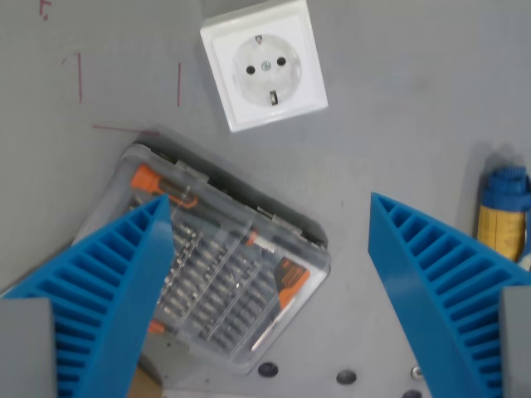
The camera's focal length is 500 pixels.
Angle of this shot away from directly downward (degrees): 24
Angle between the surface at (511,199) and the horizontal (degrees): 36
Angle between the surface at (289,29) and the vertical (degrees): 88
